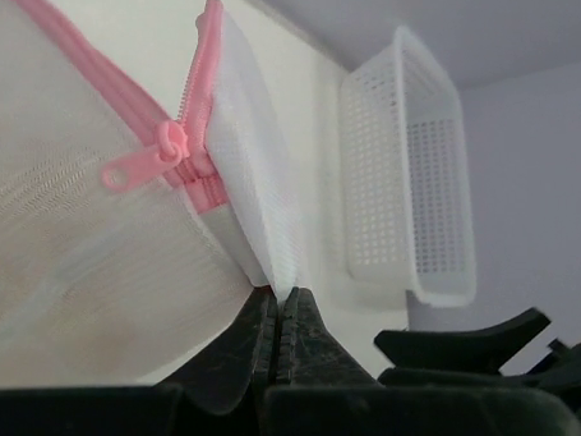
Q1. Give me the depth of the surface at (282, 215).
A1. Around 14.5 centimeters.

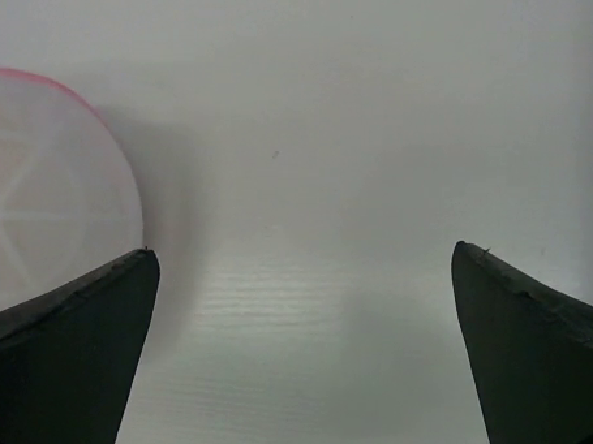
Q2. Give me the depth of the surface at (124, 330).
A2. Around 12.8 centimeters.

